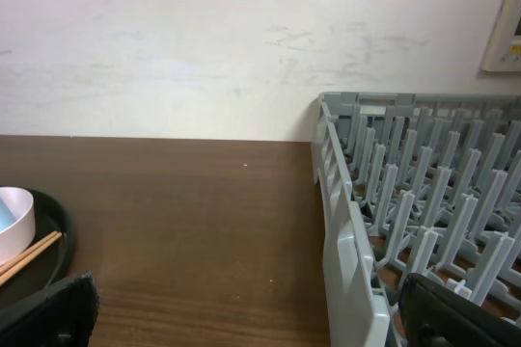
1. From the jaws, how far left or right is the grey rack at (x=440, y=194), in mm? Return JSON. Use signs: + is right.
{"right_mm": 213}
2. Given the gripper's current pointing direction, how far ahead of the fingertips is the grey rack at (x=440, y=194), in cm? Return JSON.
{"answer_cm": 22.9}
